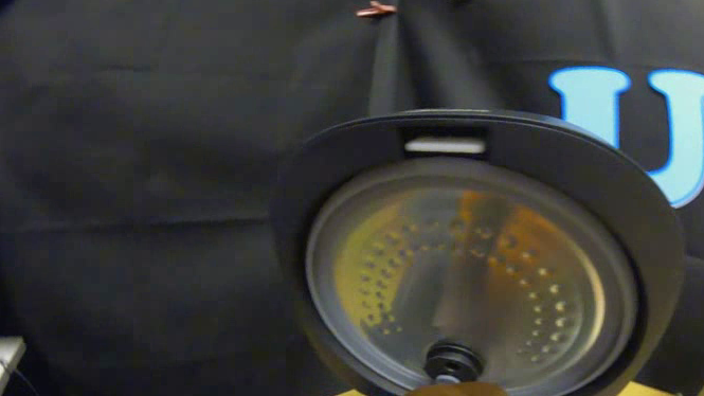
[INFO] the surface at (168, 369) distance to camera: 70.3 centimeters
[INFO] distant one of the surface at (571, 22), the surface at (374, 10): the surface at (374, 10)
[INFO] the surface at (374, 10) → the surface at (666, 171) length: 94.6 centimeters
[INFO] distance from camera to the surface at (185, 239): 76.3 centimeters
